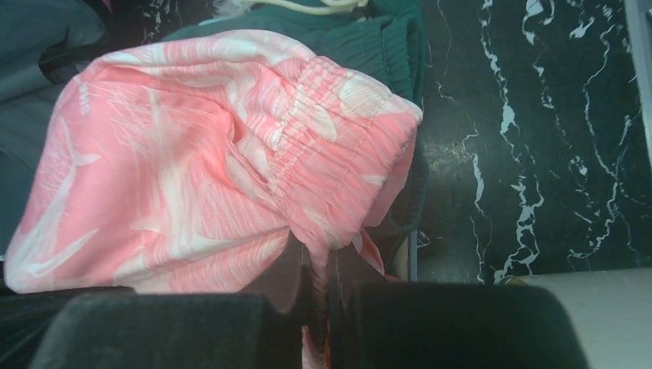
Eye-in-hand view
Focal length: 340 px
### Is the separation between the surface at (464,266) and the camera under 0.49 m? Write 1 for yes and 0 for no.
1

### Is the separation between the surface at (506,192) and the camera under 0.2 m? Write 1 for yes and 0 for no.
0

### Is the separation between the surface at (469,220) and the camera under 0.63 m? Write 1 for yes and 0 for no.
1

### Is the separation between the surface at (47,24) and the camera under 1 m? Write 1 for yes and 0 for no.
1

